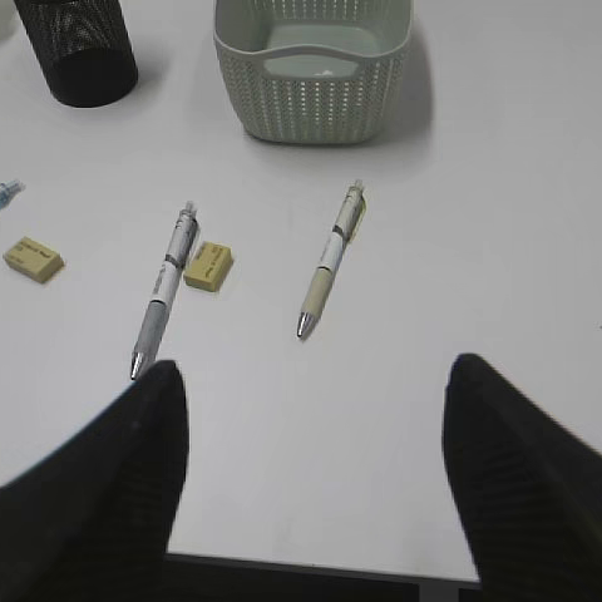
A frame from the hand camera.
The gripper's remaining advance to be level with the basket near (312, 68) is 15.3 inches.
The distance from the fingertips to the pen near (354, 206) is 13.3 inches.
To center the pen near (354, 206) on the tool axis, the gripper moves 1.2 inches right and 2.6 inches down.
